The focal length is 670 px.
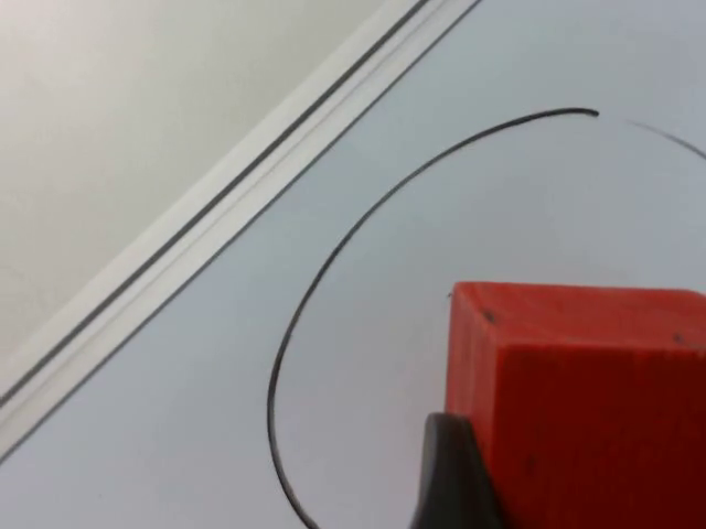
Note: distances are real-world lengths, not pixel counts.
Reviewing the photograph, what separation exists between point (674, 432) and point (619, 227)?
0.087m

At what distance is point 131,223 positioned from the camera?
0.589 feet

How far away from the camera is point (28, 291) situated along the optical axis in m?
0.177

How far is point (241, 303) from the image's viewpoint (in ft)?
0.557

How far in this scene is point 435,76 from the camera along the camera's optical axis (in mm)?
181

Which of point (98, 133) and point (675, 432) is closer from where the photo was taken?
point (675, 432)

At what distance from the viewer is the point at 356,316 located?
16.8 cm

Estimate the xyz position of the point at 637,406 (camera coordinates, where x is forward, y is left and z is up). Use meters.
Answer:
(0.094, -0.040, -0.017)

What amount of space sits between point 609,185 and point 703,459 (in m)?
0.094

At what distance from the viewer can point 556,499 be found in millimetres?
95

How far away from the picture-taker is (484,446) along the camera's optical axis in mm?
100

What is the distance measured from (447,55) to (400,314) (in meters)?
0.072

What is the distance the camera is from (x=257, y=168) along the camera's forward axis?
17.8 centimetres

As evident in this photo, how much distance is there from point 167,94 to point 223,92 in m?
0.016

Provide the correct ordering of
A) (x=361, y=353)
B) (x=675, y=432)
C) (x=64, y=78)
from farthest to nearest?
(x=64, y=78), (x=361, y=353), (x=675, y=432)

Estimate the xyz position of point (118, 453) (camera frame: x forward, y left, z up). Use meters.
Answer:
(0.163, 0.056, -0.041)

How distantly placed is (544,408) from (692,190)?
106 mm

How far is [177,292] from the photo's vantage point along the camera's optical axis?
0.171m

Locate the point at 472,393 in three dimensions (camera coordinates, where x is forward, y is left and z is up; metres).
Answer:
(0.112, -0.020, -0.018)

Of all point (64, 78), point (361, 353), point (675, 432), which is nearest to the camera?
point (675, 432)

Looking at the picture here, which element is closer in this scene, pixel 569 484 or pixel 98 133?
pixel 569 484

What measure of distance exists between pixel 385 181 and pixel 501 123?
1.35 inches

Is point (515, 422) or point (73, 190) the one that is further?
point (73, 190)
